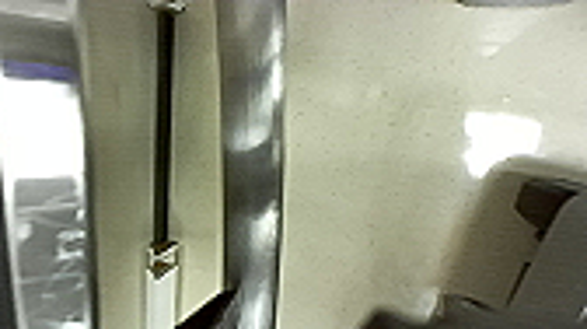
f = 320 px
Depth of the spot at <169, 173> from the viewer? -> Around 82.4 centimeters.
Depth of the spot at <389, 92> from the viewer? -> Around 65.8 centimeters.
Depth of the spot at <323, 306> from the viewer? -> Around 76.8 centimeters.
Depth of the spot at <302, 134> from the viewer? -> Around 72.4 centimeters.
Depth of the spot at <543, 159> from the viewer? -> Around 60.3 centimeters.
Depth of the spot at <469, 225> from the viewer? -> Around 63.9 centimeters.
